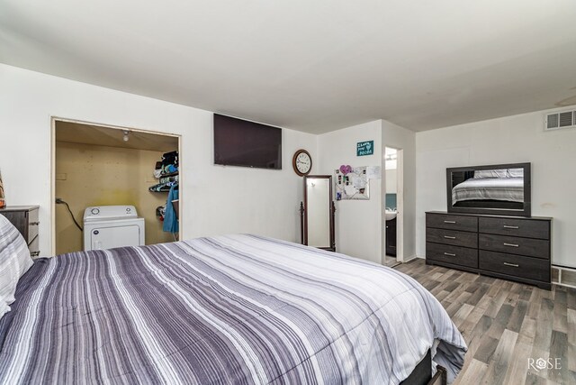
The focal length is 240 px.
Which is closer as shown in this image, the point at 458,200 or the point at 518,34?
the point at 518,34

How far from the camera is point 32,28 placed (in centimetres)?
157

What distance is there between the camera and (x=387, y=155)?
4.91 metres

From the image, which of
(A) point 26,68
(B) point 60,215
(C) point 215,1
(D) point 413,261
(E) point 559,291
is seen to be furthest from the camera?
(D) point 413,261

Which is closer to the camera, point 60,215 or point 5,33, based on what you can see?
point 5,33

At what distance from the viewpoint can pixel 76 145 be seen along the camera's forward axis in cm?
343

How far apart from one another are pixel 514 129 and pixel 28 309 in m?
5.04

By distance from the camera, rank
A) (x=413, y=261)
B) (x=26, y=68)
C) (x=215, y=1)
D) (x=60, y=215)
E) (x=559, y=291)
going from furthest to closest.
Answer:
(x=413, y=261) > (x=60, y=215) > (x=559, y=291) > (x=26, y=68) > (x=215, y=1)

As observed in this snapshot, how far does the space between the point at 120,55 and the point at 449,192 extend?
14.8 ft

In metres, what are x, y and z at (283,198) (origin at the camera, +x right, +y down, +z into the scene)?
(-0.08, 0.10, 4.00)

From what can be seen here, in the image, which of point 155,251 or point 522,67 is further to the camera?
point 522,67

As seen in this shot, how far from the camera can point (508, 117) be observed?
347cm

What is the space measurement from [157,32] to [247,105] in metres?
1.43

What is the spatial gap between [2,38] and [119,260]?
176 cm

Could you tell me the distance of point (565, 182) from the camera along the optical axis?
307cm

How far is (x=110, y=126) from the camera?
8.16 ft

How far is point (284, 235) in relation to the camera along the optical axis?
4.04 meters

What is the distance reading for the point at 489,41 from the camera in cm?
173

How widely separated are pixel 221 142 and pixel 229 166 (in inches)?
12.9

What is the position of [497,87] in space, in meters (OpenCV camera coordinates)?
(2.15, -1.08, 2.47)

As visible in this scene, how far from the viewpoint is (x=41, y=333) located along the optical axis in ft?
2.35

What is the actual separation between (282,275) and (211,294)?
343mm

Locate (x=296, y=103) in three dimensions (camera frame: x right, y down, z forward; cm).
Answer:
(10, -108, 290)
